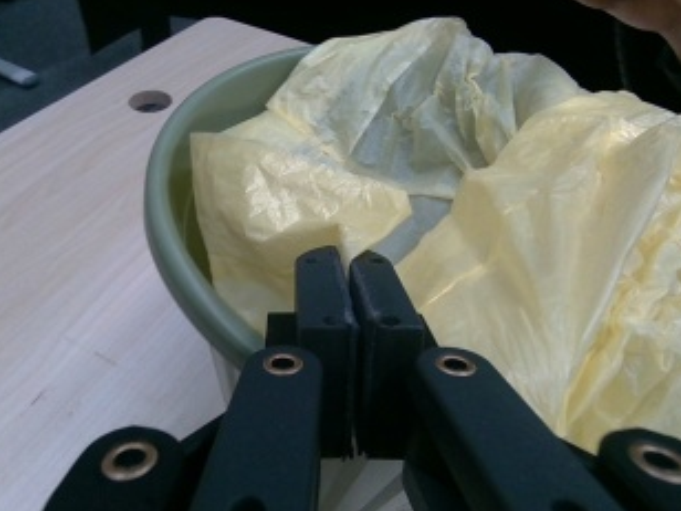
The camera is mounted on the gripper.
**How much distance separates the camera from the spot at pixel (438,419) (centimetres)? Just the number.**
6.5

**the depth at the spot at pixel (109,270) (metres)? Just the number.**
0.375

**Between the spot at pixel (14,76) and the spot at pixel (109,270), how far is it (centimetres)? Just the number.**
179.4

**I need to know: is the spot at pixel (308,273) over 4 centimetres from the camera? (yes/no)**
Yes

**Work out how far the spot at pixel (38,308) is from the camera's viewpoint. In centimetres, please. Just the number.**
34.1

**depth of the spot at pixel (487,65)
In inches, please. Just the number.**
9.6

